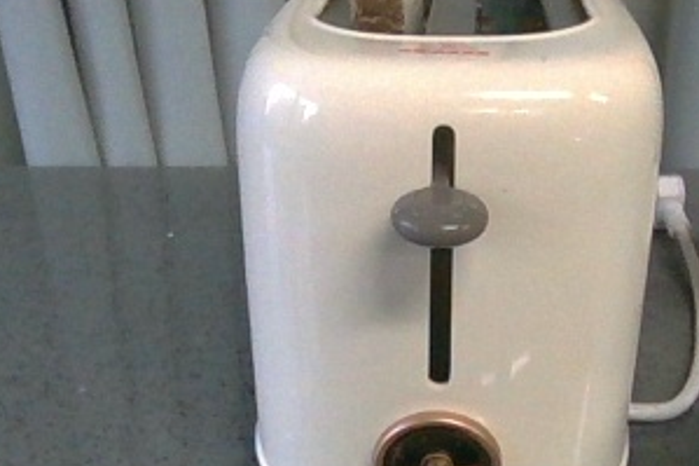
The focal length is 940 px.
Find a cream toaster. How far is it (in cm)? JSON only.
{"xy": [450, 179], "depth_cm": 24.5}
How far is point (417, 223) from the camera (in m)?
0.23
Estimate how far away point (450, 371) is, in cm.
27.3
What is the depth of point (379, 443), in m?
0.28
